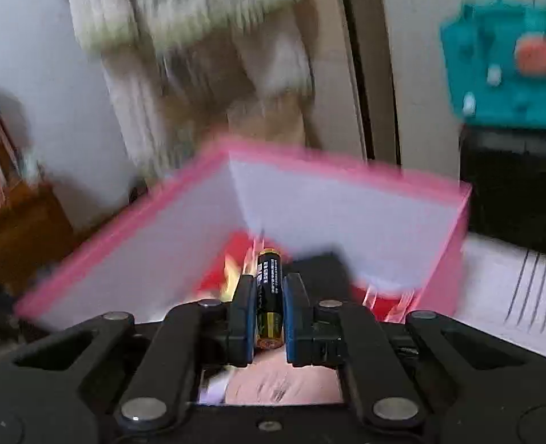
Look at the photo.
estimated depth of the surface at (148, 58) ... 90.6 centimetres
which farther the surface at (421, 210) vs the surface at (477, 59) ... the surface at (477, 59)
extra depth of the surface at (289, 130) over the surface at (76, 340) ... 106.5 centimetres
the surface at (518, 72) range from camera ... 61.9 centimetres
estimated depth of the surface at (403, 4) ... 81.7 centimetres
